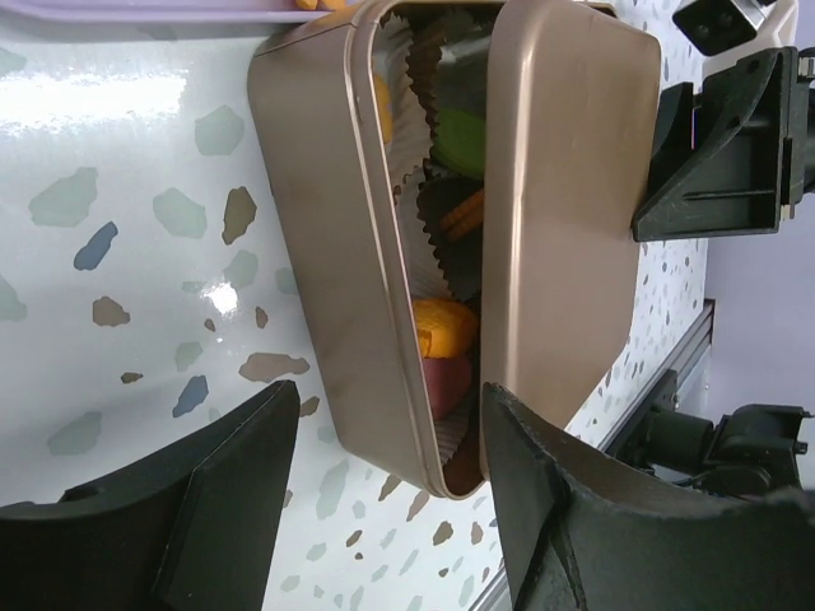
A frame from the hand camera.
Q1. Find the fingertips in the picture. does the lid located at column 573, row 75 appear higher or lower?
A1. higher

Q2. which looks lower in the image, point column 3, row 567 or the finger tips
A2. point column 3, row 567

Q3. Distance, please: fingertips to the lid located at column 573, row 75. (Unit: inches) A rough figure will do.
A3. 5

